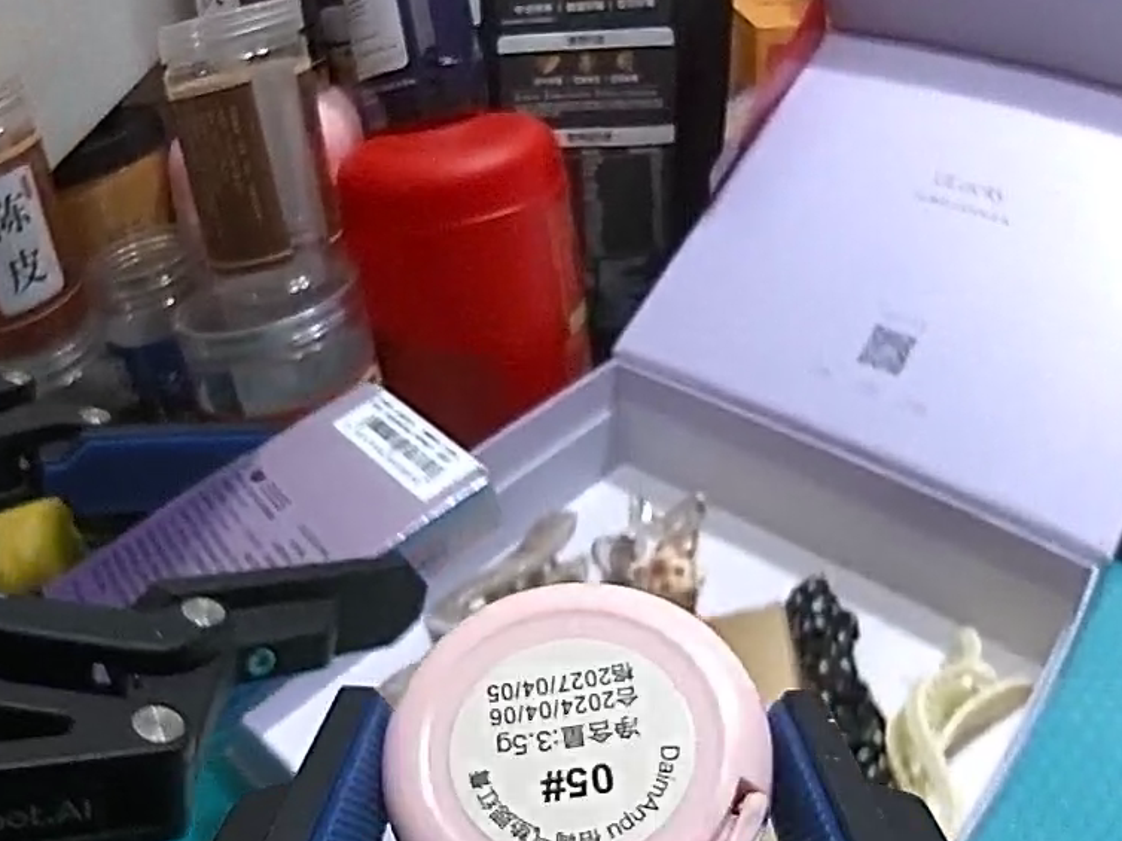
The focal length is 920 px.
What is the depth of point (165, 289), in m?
0.37
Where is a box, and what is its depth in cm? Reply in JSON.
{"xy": [909, 359], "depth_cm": 33.4}
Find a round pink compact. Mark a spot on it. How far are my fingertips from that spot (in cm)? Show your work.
Where the fingertips would meet: at (588, 717), depth ≈ 12.9 cm
Round pink compact: at (579, 755), depth ≈ 10.4 cm
Forward = object depth - fingertip depth = 10.4 - 12.9 = -2.5 cm
Right of the fingertips ≈ -0.1 cm
Down from the fingertips ≈ -0.2 cm
Distance = √(forward² + right² + down²) = √((-2.5)² + (-0.1)² + (-0.2)²) = 2.5 cm
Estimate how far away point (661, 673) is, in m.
0.11
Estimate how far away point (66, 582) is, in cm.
17.0
